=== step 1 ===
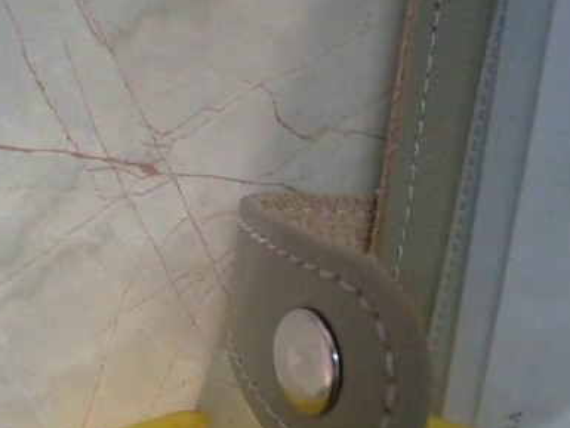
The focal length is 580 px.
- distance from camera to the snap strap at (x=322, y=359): 54 mm
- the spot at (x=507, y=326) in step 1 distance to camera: 85 mm
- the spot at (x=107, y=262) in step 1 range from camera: 81 mm
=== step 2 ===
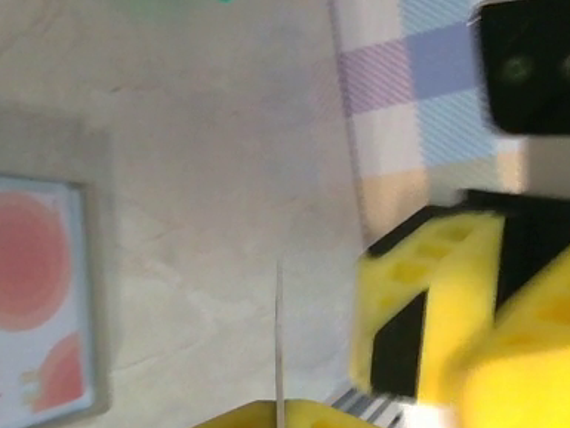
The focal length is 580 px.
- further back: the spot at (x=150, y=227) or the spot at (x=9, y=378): The spot at (x=150, y=227)
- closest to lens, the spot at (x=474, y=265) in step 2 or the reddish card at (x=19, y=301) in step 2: The spot at (x=474, y=265) in step 2
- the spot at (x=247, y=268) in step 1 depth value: 69 mm
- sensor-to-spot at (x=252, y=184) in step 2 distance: 447 mm
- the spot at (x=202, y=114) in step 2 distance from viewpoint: 390 mm
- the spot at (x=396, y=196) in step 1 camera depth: 81 mm
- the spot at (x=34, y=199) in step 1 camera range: 78 mm
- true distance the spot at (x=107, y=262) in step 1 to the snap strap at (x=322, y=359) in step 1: 40 mm
